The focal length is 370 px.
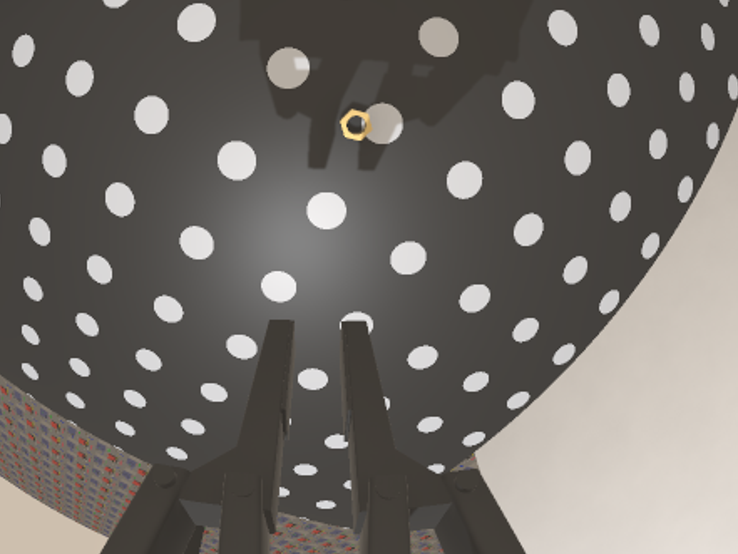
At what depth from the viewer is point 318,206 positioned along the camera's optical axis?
17.7 cm

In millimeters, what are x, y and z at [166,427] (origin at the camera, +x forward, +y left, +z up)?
(248, 156, -124)

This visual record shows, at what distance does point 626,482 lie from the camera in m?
0.358

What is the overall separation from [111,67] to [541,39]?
8.44 inches

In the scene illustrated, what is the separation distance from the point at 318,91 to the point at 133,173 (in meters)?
0.103

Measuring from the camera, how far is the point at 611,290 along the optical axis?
0.734 ft

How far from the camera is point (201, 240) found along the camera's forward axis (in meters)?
0.178

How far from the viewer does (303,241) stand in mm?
185

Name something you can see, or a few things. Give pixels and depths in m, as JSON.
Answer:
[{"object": "nut", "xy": [365, 129], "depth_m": 0.155}]

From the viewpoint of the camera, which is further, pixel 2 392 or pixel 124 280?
pixel 2 392

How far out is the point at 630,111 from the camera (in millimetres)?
166

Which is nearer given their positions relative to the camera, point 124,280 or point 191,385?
point 124,280

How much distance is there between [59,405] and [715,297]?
0.758 m

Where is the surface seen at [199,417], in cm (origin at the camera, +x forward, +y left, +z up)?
(24.3, 12.2, -10.7)

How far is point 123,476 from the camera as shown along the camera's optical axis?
1.860 meters

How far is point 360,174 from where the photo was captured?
0.562 ft

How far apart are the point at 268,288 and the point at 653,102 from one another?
0.257 metres
